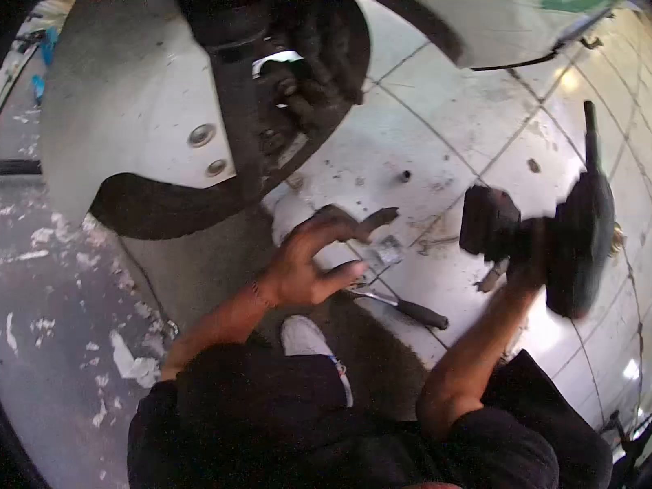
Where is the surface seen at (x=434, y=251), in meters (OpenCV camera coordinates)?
(0.219, 0.015, 0.477)

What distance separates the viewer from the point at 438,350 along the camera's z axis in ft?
1.619

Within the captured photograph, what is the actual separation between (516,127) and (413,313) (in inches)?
19.42

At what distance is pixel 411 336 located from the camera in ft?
1.651

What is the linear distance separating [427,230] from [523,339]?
0.331 meters

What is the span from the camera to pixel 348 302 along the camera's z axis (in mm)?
541

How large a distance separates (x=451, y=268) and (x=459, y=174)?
197 mm

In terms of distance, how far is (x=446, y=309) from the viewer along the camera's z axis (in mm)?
471

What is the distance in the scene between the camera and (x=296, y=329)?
20.68 inches

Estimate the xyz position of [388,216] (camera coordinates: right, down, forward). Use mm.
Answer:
(123, -56, 488)

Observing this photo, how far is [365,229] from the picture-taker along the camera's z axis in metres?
0.500

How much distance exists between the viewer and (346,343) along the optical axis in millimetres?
540

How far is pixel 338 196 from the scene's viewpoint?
50.6 cm

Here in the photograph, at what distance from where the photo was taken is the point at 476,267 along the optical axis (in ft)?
1.516

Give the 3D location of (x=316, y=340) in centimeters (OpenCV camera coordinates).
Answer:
(-2.2, 20.5, 50.9)

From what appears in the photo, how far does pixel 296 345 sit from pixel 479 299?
0.409 metres
